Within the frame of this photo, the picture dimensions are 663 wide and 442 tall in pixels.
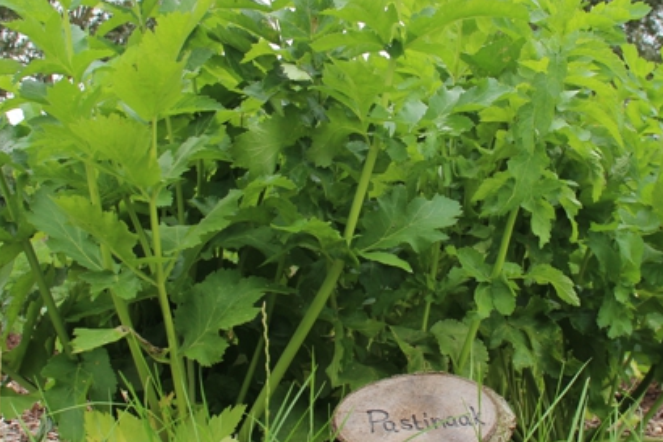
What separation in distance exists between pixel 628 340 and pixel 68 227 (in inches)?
51.5

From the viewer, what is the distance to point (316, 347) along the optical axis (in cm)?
202

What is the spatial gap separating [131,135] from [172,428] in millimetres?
549

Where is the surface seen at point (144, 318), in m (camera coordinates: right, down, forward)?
(-0.41, 0.21, 2.03)

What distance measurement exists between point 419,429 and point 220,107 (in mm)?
723

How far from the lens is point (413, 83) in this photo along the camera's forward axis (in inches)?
69.3

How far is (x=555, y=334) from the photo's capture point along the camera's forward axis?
6.62 feet

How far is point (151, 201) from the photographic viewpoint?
1620 mm

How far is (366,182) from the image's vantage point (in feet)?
5.72

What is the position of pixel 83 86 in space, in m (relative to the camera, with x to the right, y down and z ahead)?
(-0.56, -0.30, 2.11)

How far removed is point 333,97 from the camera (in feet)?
5.89

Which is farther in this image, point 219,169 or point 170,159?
point 219,169

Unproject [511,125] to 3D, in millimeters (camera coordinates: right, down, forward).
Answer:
(362, -191, 1810)

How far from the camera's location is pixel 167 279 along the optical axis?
1.82 metres

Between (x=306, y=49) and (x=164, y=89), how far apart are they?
0.34 metres

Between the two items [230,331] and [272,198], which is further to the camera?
[230,331]

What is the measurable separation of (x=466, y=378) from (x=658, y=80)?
921 millimetres

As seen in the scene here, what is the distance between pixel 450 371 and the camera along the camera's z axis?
2055 mm

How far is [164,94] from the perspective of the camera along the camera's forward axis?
1533 millimetres

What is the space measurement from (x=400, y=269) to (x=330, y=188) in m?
0.25
